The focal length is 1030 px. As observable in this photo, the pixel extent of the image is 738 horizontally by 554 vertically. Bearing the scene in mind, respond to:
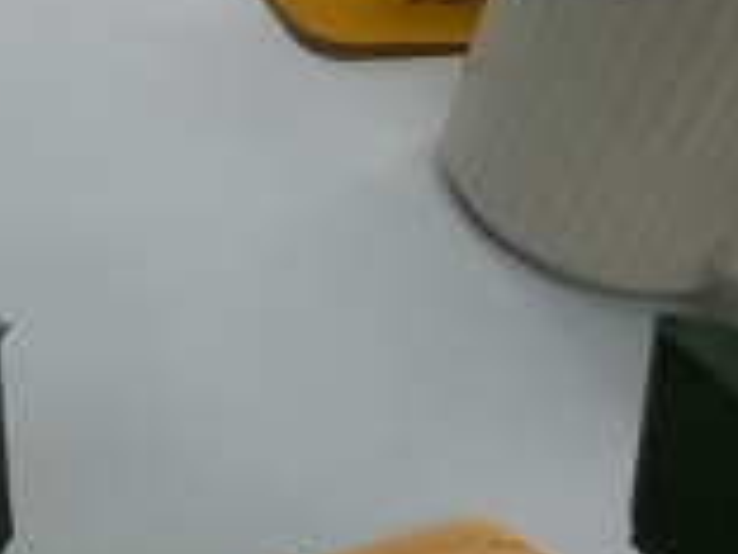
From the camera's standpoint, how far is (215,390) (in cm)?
20.0

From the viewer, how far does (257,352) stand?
21.1 cm

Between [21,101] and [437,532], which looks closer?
[437,532]

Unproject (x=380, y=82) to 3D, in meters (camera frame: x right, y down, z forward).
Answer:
(0.002, -0.056, 0.303)

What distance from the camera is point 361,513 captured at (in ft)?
0.62

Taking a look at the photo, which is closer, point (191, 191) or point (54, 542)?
point (54, 542)

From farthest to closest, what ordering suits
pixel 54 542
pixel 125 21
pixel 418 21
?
pixel 418 21, pixel 125 21, pixel 54 542

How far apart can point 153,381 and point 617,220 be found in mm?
110

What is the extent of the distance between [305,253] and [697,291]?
0.329 feet

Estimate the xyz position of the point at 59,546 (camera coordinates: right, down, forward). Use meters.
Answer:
(-0.052, 0.045, 0.166)

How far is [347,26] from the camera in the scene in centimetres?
31.4

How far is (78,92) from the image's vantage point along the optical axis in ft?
0.86

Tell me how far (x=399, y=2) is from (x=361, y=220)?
0.11m

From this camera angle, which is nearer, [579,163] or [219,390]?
[219,390]

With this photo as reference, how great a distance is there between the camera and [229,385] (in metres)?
0.20

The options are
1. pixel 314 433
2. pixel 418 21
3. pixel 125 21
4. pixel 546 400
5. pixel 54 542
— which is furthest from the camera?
pixel 418 21

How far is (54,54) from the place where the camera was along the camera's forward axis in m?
0.27

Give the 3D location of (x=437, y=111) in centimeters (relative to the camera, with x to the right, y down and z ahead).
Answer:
(1.8, -4.7, 29.9)

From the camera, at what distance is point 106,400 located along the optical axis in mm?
191

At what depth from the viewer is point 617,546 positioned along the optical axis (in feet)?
0.66

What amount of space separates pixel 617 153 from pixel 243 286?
0.09 m

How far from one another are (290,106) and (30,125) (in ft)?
0.24

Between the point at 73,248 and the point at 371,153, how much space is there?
0.09 meters
